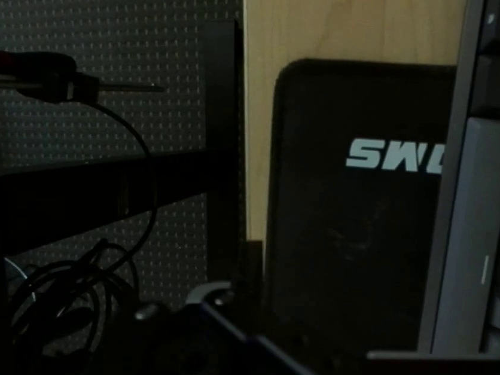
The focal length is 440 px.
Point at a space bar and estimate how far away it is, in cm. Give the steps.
Location: (488, 134)
Endpoints: (450, 235), (497, 242)
Size in pixels = √((497 - 450)² + (242 - 235)²) = 48 px
Physical size ≈ 1.9 cm
Distance from the camera = focal length · physical size / size in pixels = 440 · 1.9 / 48 = 17.4 cm
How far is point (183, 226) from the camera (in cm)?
109.4
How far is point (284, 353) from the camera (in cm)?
8.7
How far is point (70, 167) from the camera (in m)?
0.50
